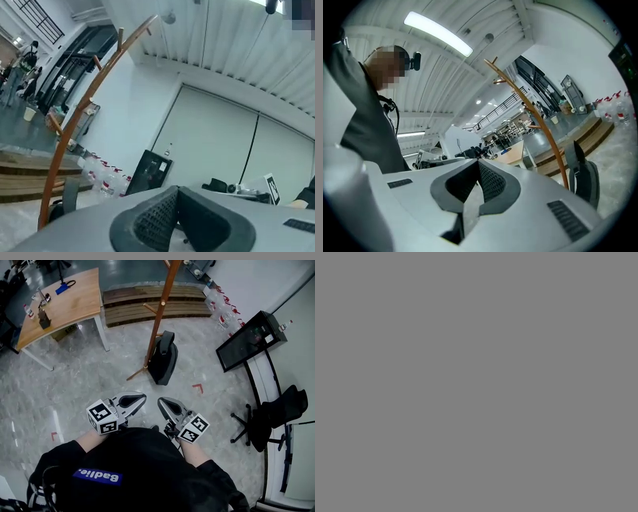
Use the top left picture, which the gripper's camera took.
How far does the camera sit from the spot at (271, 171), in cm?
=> The spot at (271, 171) appears at a camera distance of 170.6 cm.
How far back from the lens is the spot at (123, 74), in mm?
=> In camera coordinates, the spot at (123, 74) has a depth of 2820 mm.
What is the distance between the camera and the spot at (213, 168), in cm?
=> Along the camera's viewing axis, the spot at (213, 168) is 202.7 cm out.
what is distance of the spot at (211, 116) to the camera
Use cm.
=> From where the picture was taken, the spot at (211, 116) is about 230.3 cm away.
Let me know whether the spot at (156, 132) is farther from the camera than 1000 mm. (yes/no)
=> Yes
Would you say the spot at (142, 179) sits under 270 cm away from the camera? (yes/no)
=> Yes
